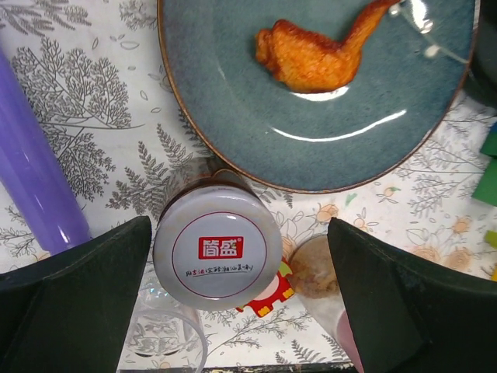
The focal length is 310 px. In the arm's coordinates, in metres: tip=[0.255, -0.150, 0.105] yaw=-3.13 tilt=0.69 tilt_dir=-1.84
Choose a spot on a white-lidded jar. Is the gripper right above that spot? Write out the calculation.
White-lidded jar: at (217, 249)
Going straight down, the gripper lands at: (239, 226)
Offset right in the picture ≈ -0.012 m
Offset up in the picture ≈ -0.007 m
Picture right, in the arm's axes = (cos(yaw), sin(yaw)) = (cos(-3.13), sin(-3.13)) = (-1.000, -0.012)
Picture up, in the arm's axes = (-sin(yaw), cos(yaw)) = (0.012, -1.000)
Move = offset right × picture right + offset up × picture up = -0.012 × (-1.000, -0.012) + (-0.007) × (0.012, -1.000) = (0.012, 0.007) m
Target = tip + move = (0.255, -0.150) + (0.012, 0.007) = (0.267, -0.143) m
Distance to move = √(0.012² + 0.007²) = 0.014 m
Lined up (within 0.02 m)? 0.014 < 0.02, so yes
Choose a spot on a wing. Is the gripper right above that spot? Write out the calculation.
Wing: at (311, 54)
Going straight down, the gripper lands at: (239, 226)
Offset right in the picture ≈ 0.055 m
Offset up in the picture ≈ 0.091 m
Picture right, in the arm's axes = (cos(yaw), sin(yaw)) = (cos(-3.13), sin(-3.13)) = (-1.000, -0.012)
Picture up, in the arm's axes = (-sin(yaw), cos(yaw)) = (0.012, -1.000)
Move = offset right × picture right + offset up × picture up = 0.055 × (-1.000, -0.012) + 0.091 × (0.012, -1.000) = (-0.054, -0.092) m
Target = tip + move = (0.255, -0.150) + (-0.054, -0.092) = (0.201, -0.242) m
Distance to move = √((-0.054)² + (-0.092)²) = 0.107 m
Lined up (within 0.02 m)? 0.107 ≥ 0.02, so no
